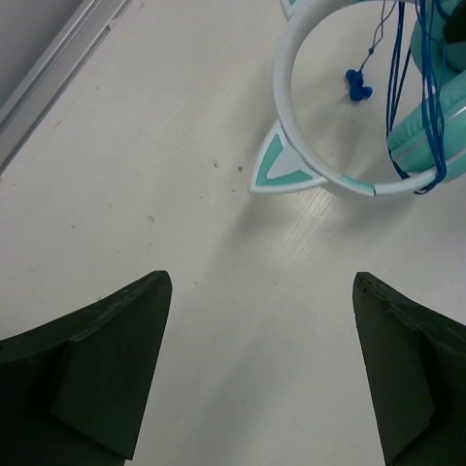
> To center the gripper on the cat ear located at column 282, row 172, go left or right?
right
